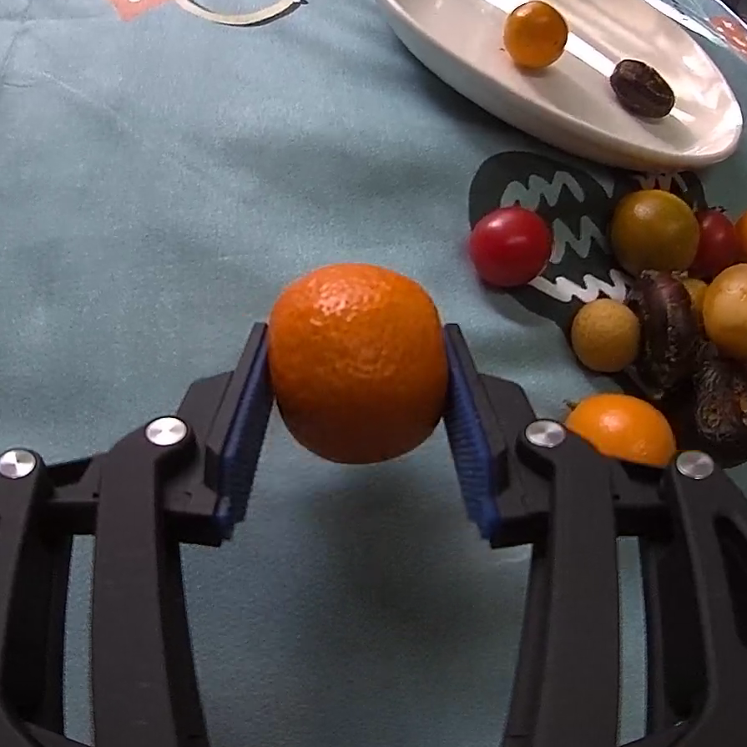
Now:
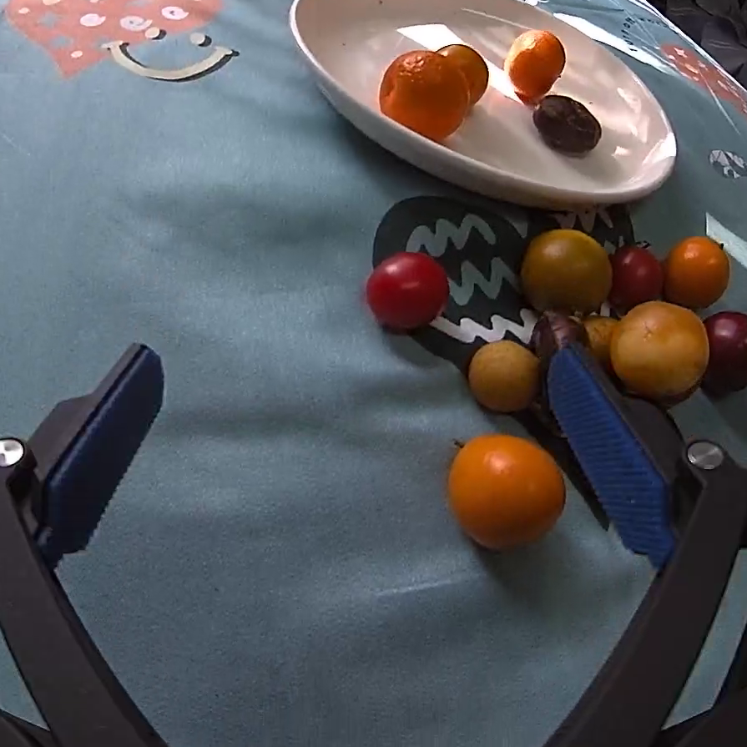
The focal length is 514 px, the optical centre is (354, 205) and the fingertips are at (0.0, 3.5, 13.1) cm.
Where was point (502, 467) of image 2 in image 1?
[618, 427]
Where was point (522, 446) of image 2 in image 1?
[636, 406]
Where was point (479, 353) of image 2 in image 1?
[583, 311]
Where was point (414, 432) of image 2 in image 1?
[522, 392]
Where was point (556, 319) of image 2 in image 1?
[659, 277]
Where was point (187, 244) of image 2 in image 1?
[275, 194]
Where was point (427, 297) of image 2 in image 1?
[533, 253]
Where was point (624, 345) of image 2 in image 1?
[720, 305]
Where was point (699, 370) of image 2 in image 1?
out of view
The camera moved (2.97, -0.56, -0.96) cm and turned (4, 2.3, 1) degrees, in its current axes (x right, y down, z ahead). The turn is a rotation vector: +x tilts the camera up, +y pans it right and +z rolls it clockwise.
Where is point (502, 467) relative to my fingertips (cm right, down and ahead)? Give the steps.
In image 1: (618, 427)
Lens distortion: too large to triangulate
Depth by eye ≈ 12.9 cm
Right of the camera ≈ 4.3 cm
Down from the camera ≈ 7.5 cm
Offset = (right, down, depth) − fingertips = (4.3, 7.5, 12.9) − (0.0, 3.5, 13.1) = (4.3, 4.0, -0.2) cm
Between the fingers? no
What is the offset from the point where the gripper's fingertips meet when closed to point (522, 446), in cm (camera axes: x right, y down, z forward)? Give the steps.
In image 1: (636, 406)
Lens distortion: too large to triangulate
Depth by eye ≈ 13.5 cm
Right of the camera ≈ 5.0 cm
Down from the camera ≈ 7.2 cm
Offset = (right, down, depth) − fingertips = (5.0, 7.2, 13.5) − (0.0, 3.5, 13.1) = (5.0, 3.7, 0.4) cm
Between the fingers? no
